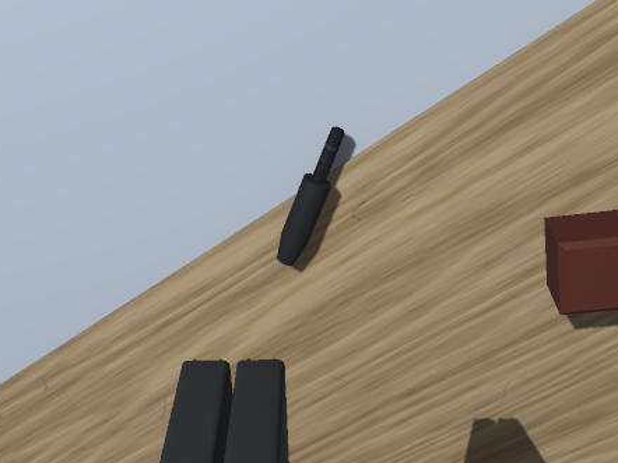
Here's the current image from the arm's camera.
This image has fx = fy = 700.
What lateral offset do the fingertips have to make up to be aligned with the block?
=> Right 73 mm
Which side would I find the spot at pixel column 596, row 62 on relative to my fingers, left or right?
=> Right
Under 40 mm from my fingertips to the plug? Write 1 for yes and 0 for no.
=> 0
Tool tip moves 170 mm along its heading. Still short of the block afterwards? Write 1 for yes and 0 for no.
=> 0
